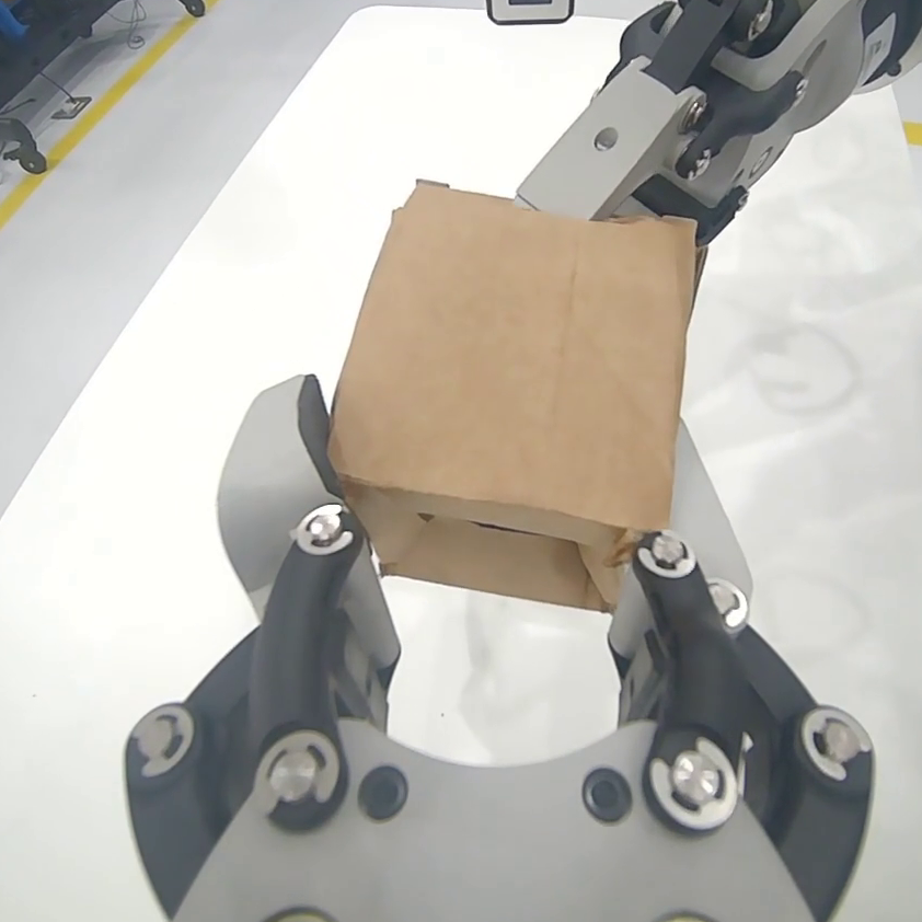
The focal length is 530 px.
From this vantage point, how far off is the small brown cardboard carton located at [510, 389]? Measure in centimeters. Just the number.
10.8

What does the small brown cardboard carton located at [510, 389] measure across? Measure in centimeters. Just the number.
7.1

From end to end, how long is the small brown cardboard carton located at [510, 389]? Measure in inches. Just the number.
3.9

